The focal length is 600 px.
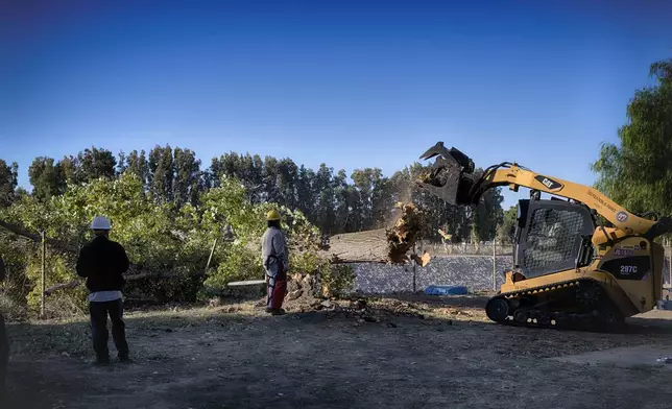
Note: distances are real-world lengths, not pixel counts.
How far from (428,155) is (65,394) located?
305 inches

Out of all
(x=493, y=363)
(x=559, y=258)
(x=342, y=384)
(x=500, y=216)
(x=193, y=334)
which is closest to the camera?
(x=342, y=384)

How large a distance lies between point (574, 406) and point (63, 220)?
1135 centimetres

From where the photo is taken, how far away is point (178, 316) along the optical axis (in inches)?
415

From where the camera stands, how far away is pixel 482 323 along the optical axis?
10.8 metres

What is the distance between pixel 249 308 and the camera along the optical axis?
1138 centimetres

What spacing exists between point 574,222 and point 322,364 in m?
5.60

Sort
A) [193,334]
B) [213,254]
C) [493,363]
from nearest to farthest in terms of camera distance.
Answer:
[493,363] < [193,334] < [213,254]

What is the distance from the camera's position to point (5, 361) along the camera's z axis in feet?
15.9

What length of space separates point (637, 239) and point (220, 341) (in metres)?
6.80

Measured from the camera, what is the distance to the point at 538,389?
5.83 m

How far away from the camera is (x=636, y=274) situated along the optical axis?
9.87m

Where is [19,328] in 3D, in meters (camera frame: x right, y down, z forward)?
(-4.86, 1.90, 9.27)

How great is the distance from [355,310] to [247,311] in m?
1.97

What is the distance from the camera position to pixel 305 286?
12.3 meters

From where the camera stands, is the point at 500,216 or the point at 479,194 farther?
the point at 500,216

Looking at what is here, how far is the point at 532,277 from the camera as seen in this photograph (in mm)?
10578

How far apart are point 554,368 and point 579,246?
3947 mm

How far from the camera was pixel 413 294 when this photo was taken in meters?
17.2

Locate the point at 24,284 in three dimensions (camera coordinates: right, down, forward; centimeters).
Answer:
(-649, 166, 1260)

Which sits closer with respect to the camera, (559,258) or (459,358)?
(459,358)

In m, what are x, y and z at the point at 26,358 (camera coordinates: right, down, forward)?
(-3.60, 1.79, 7.04)

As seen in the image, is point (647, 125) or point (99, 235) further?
point (647, 125)
